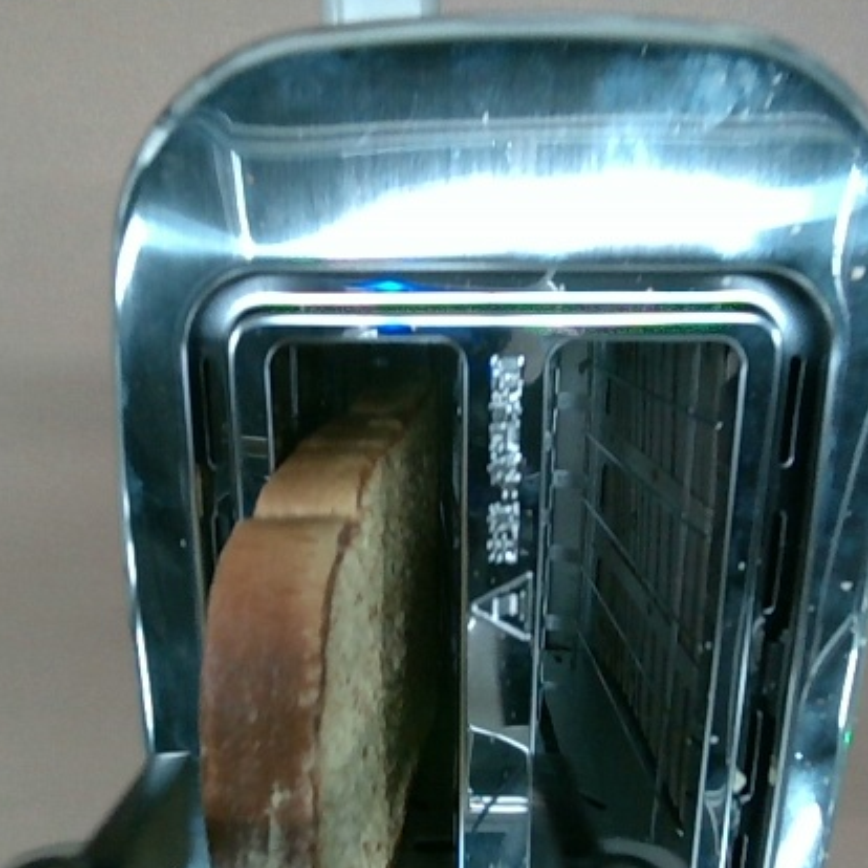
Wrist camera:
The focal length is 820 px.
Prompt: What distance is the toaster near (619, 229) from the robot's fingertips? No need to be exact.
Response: Approx. 0.12 m

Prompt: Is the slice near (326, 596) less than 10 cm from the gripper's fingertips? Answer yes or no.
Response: Yes

